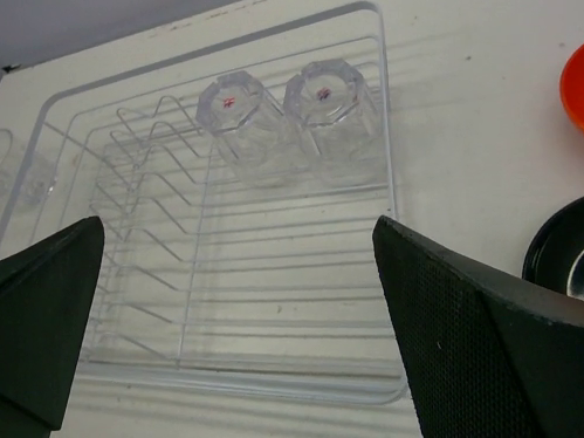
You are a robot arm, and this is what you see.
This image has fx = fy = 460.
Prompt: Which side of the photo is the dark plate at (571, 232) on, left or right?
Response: right

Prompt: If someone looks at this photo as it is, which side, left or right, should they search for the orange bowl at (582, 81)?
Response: right

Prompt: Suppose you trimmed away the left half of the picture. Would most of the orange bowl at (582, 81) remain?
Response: yes

